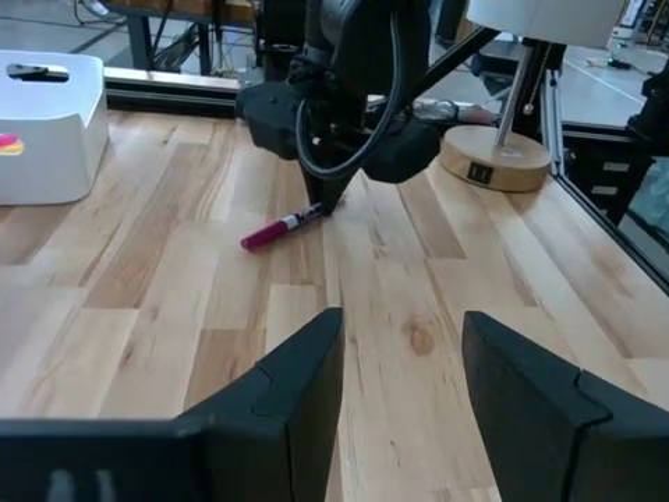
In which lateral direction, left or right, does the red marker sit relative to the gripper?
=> left
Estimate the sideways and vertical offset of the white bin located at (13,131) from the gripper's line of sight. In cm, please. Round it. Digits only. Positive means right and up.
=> [-29, +3]
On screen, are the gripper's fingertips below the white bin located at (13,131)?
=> yes
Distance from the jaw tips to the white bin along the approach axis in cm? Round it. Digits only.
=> 26
